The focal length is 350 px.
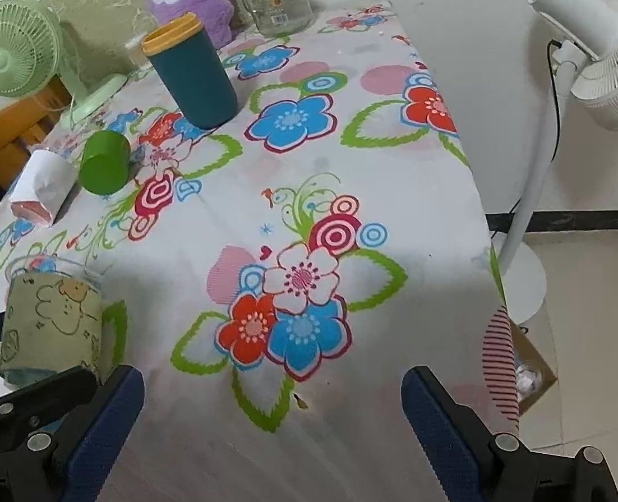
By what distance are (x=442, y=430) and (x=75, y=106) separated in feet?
2.503

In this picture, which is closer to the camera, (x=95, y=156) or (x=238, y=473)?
(x=238, y=473)

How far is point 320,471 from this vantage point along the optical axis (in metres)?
0.121

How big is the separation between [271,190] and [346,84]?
0.480ft

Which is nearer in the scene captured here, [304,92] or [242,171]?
[242,171]

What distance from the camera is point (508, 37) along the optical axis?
0.494 m

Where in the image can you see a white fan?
(611,50)

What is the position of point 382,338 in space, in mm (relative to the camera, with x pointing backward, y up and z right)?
(-151, -39, 34)

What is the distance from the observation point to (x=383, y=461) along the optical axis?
118 millimetres

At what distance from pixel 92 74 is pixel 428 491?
88.7 centimetres

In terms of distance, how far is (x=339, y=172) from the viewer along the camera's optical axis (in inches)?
8.77

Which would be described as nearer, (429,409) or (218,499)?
(429,409)

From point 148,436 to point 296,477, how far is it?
0.081 m

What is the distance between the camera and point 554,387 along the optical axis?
72.8 centimetres

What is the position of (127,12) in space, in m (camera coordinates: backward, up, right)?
(-0.495, 0.489, -0.341)

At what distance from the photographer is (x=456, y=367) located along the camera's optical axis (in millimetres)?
134

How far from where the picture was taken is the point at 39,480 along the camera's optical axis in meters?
0.043

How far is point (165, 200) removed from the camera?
0.845 feet
